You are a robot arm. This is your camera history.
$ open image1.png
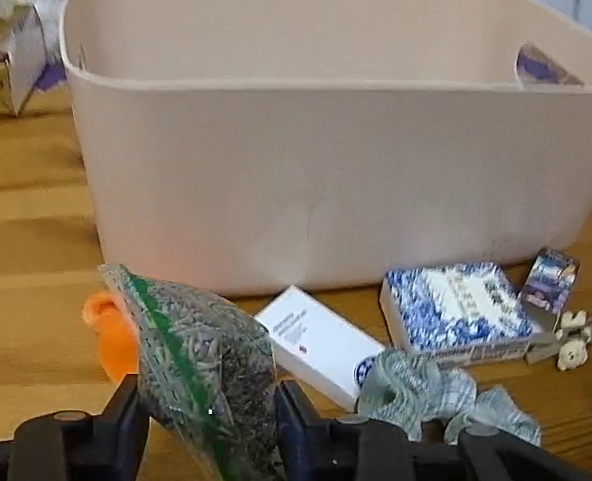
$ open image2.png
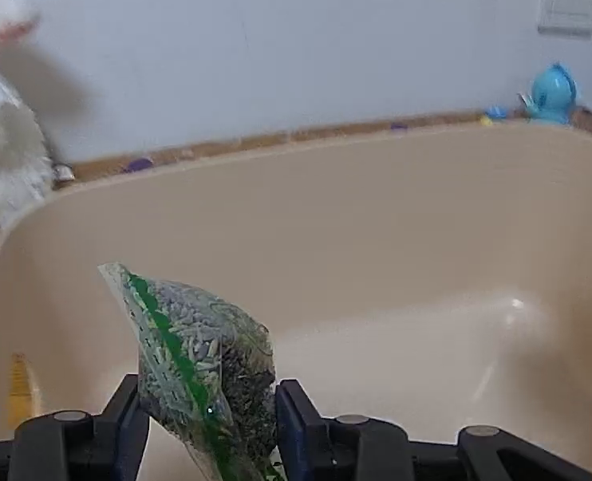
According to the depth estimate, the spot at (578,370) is 30.7cm from the camera.
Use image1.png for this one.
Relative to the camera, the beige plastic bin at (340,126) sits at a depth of 21.9cm.
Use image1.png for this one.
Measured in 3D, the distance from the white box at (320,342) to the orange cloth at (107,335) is 9.0cm.
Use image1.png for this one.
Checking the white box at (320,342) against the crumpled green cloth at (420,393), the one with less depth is the crumpled green cloth.
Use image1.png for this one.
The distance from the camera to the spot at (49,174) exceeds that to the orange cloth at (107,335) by 12.3cm.
